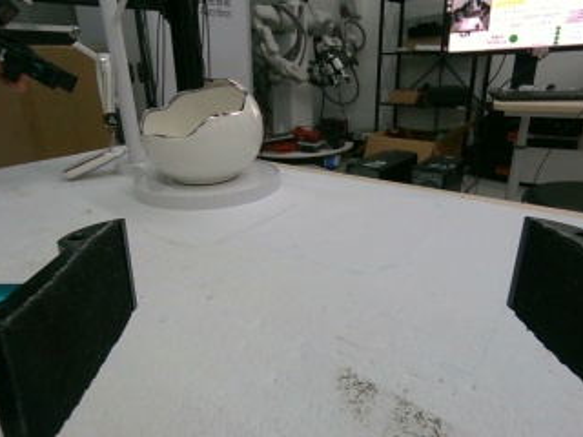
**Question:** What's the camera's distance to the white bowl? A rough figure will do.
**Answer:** 38 cm

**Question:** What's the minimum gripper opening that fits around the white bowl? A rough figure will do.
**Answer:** 13 cm

